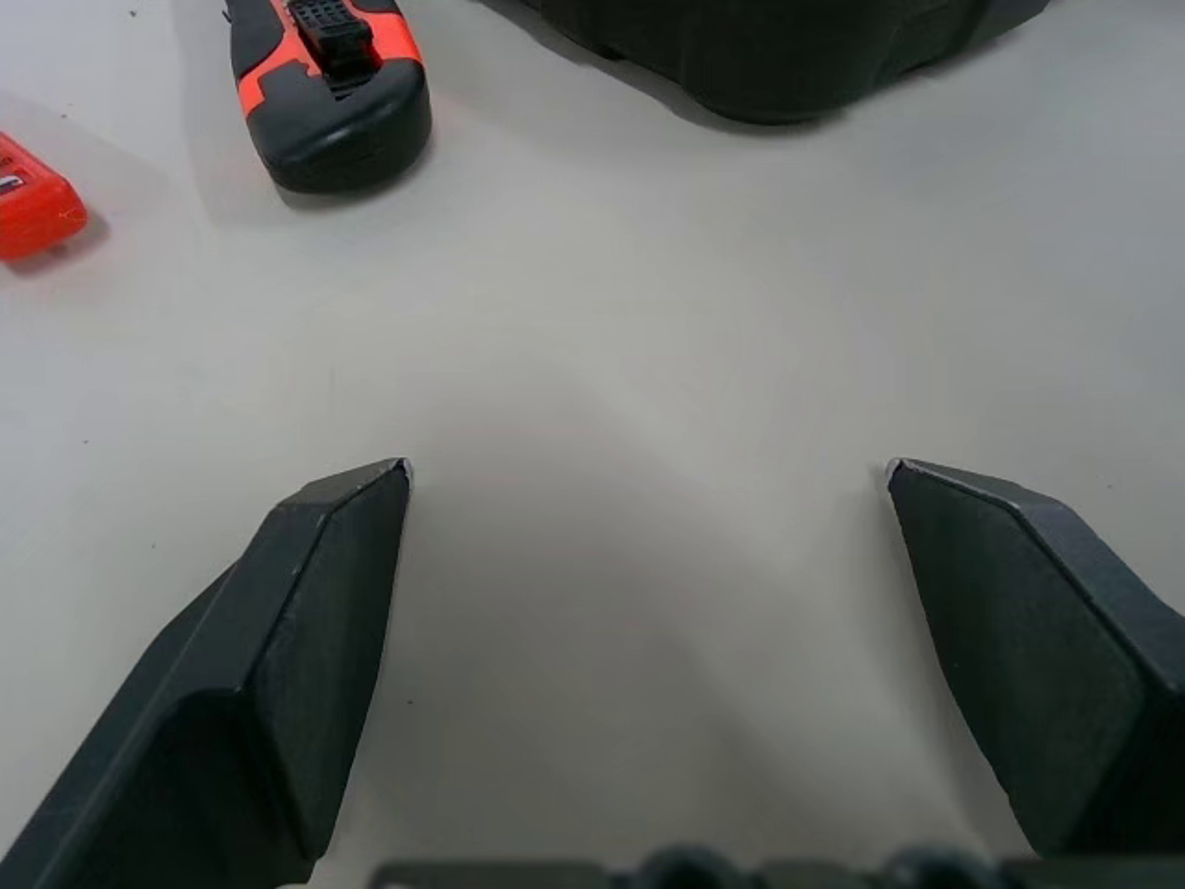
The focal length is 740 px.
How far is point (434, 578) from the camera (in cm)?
9.9
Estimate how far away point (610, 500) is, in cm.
10.6
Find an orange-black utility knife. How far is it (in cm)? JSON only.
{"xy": [330, 78], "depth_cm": 14.2}
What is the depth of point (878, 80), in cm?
16.6
